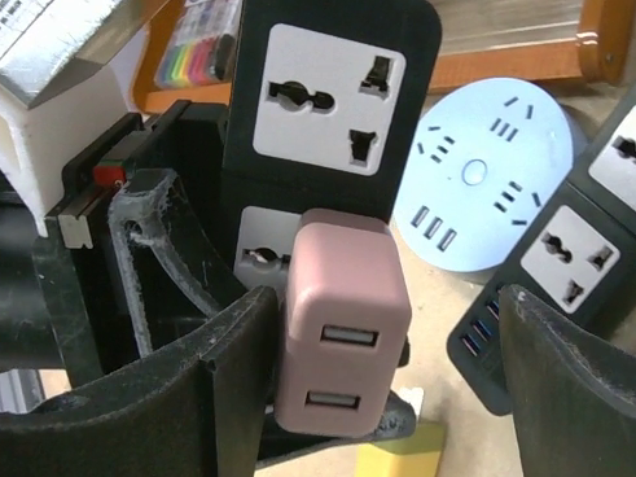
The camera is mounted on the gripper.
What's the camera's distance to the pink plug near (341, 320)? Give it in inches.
4.7 in
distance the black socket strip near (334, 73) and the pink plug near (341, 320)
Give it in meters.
0.060 m
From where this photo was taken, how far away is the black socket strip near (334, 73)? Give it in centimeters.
13.8 cm
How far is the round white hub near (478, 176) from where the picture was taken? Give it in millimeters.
286 mm
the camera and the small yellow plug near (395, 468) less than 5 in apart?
no
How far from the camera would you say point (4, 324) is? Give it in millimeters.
171 mm
